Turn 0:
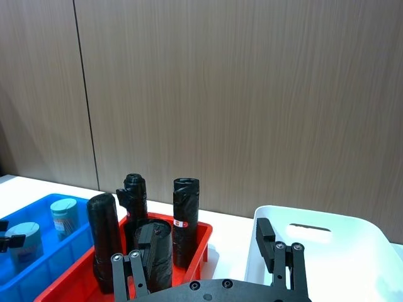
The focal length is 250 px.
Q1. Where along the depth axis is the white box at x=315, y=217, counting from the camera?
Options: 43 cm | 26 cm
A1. 43 cm

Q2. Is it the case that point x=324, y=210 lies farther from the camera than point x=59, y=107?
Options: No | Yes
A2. No

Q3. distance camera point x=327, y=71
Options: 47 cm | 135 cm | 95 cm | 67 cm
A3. 47 cm

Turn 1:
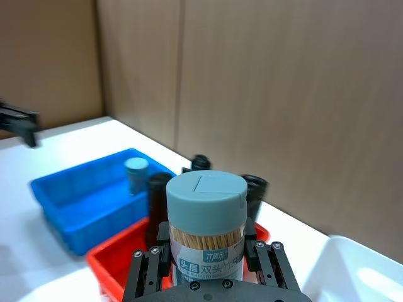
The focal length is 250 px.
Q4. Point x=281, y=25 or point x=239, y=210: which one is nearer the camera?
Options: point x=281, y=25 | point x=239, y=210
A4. point x=239, y=210

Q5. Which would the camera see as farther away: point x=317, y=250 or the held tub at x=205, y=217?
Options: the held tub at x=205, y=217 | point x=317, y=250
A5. point x=317, y=250

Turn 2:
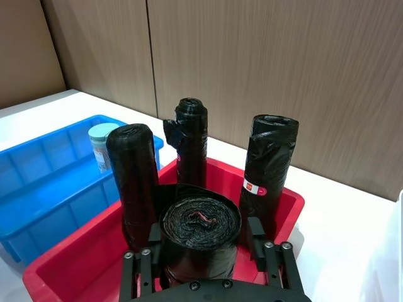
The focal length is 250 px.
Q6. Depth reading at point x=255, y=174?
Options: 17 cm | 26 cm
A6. 26 cm

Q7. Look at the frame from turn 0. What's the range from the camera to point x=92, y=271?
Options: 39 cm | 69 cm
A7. 39 cm

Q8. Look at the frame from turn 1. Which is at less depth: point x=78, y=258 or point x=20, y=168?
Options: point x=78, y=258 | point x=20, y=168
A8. point x=78, y=258

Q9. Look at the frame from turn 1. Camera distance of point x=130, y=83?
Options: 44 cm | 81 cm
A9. 81 cm

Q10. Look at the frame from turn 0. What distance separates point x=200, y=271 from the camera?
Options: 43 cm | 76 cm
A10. 43 cm

